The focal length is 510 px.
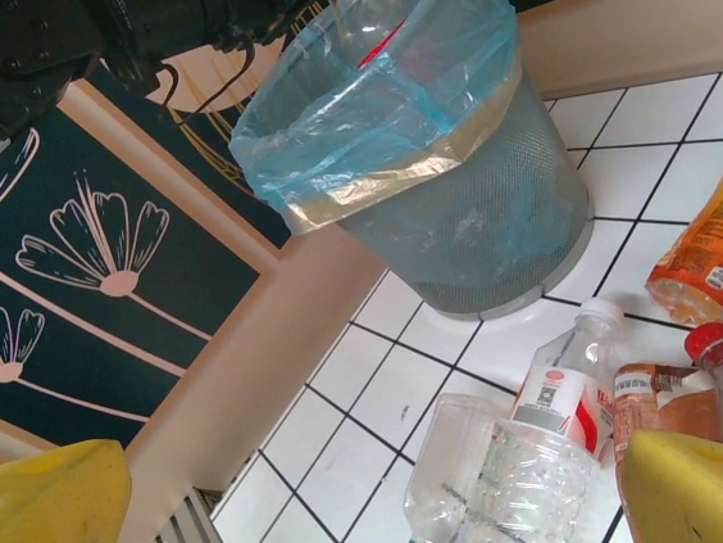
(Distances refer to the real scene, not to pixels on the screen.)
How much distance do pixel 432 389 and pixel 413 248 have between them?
15.6 centimetres

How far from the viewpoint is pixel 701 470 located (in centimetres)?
7.2

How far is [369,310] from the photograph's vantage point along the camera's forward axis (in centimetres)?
67.0

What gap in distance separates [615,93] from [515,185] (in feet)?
1.03

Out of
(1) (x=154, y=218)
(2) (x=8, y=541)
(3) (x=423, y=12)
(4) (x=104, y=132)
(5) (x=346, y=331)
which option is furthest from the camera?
(5) (x=346, y=331)

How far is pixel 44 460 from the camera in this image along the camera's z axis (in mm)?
81

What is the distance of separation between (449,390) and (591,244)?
199mm

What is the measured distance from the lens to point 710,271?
334mm

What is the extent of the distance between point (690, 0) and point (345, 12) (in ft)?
1.18

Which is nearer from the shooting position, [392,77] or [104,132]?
[392,77]

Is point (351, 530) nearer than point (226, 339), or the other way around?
point (351, 530)

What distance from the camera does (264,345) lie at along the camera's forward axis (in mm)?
709

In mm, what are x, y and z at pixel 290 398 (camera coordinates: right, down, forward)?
(-93, 166, 663)

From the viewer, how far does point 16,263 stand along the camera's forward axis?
0.54m

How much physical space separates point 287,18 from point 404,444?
38.4 centimetres

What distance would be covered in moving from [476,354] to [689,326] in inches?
7.31

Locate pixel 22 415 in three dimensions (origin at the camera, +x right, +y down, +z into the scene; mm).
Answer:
(-382, 161, 562)

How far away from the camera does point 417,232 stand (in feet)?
1.40

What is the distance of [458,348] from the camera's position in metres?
0.52

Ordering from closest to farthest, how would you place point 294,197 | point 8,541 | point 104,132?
point 8,541 → point 294,197 → point 104,132

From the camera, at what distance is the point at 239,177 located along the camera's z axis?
66.0cm

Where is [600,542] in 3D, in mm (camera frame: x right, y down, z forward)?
(158, 179, 330)

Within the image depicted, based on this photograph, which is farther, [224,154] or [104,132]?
[224,154]
